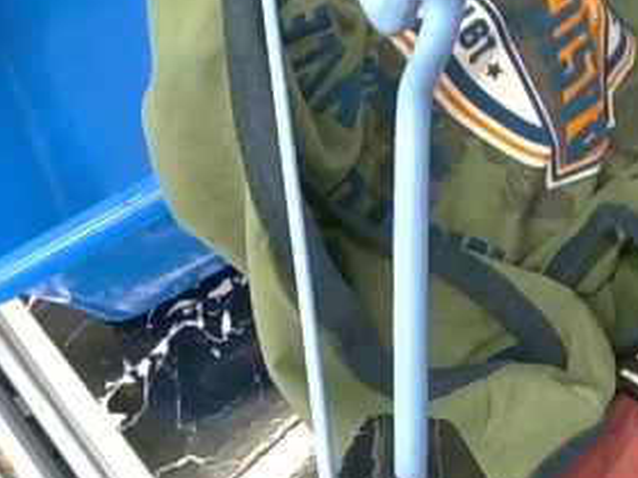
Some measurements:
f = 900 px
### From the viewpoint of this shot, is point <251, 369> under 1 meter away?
yes

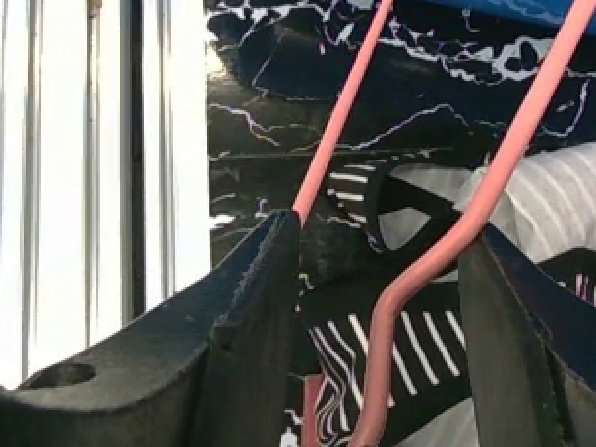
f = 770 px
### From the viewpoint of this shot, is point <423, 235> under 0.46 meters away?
yes

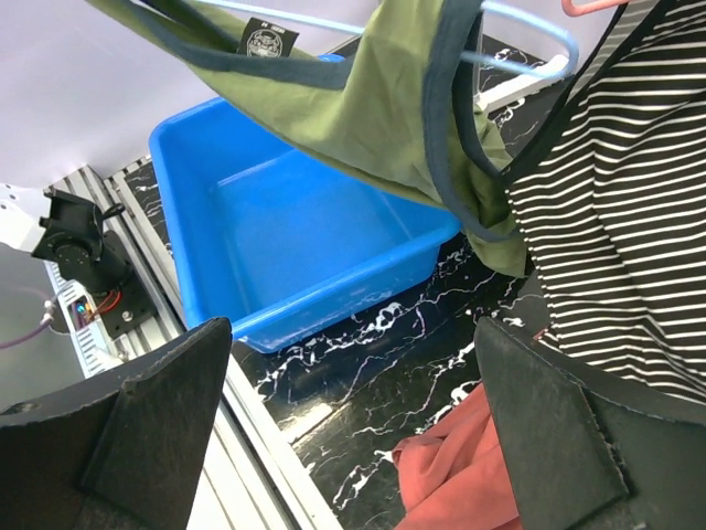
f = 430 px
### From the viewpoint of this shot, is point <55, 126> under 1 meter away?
yes

